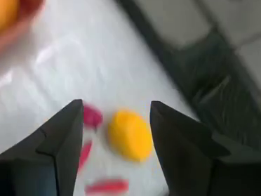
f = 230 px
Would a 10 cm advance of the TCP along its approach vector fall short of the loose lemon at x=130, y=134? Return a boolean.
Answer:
True
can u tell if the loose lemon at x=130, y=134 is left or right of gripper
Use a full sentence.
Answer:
The loose lemon at x=130, y=134 is positioned to the gripper's right.
